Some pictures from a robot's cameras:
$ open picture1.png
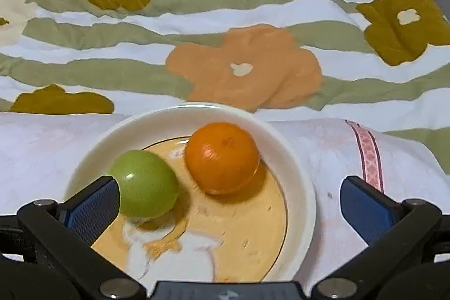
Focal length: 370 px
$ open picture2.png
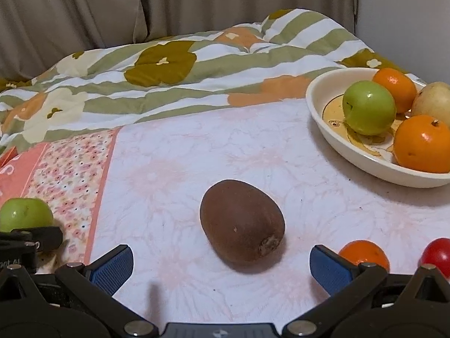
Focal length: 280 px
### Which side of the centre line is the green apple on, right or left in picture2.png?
Right.

